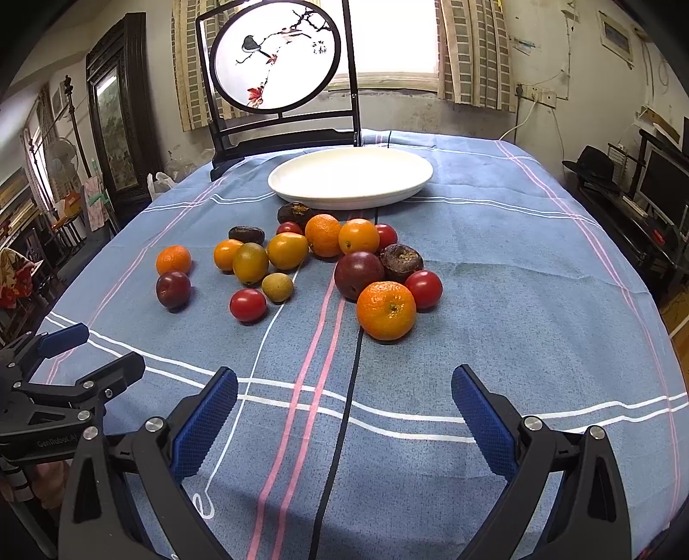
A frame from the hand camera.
Give me the depth of the spot at pixel (x=278, y=334). I need it in centimetres. Digits only.
20
Give me the depth of the spot at pixel (x=218, y=202). I need it in centimetres. Digits only.
41
Give me the depth of the spot at pixel (x=389, y=204). I need it in centimetres. Digits only.
34
